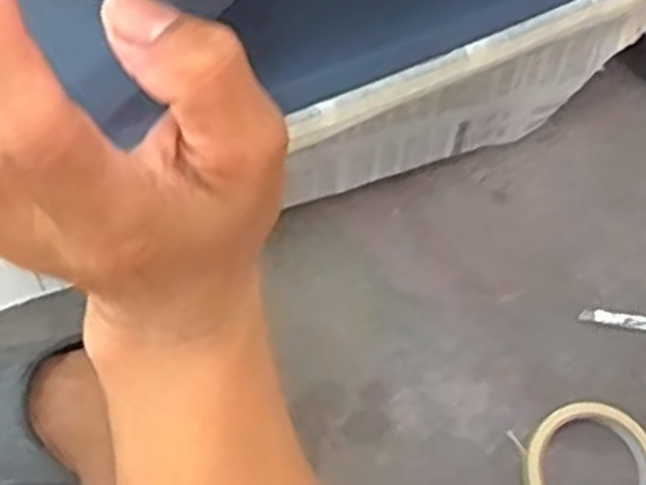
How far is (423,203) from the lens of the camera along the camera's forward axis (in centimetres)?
73.6

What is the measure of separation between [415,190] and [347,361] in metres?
0.154

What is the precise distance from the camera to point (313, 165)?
64.1 centimetres

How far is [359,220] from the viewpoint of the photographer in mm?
730

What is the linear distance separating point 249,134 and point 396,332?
0.480 m

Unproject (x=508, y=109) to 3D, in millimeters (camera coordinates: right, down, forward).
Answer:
(139, -100, 665)

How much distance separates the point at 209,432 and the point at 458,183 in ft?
1.626

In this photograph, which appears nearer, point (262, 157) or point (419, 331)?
point (262, 157)

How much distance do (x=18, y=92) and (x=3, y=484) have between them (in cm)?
48.9

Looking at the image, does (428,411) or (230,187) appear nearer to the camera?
(230,187)

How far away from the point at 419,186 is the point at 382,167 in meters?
0.081

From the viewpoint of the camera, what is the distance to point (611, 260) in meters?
0.726

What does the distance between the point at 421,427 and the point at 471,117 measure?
0.234 m

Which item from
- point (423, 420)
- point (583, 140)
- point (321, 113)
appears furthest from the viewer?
point (583, 140)

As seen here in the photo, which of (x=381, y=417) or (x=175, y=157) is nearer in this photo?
(x=175, y=157)

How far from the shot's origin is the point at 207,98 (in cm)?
21.7

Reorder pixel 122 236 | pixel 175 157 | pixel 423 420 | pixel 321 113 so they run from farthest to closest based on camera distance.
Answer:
pixel 423 420 → pixel 321 113 → pixel 175 157 → pixel 122 236

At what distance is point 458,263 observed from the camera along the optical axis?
71.6 centimetres

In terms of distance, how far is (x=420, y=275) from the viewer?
0.711 metres

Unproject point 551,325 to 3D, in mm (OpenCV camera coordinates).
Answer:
(180, 65, 704)

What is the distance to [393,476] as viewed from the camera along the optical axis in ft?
2.175

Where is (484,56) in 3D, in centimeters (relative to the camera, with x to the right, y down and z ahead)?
(9.9, -11.5, 54.5)

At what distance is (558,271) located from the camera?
72.0 cm
